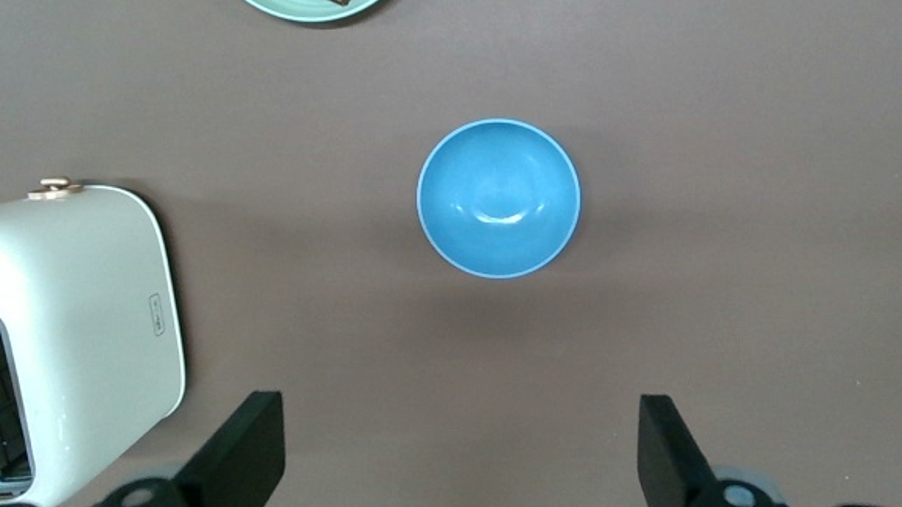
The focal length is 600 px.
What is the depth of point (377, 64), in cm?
54.1
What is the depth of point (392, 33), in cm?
53.7
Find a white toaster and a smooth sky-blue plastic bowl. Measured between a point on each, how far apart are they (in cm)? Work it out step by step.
White toaster: at (90, 374), depth ≈ 45.5 cm
Smooth sky-blue plastic bowl: at (499, 187), depth ≈ 53.8 cm
Difference across the image ≈ 34.2 cm
Depth difference = 53.8 − 45.5 = 8.3 cm
Total distance = √(difference across the image² + depth difference²) = √(34.2² + 8.3²) = 35.2 cm
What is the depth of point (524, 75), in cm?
53.8
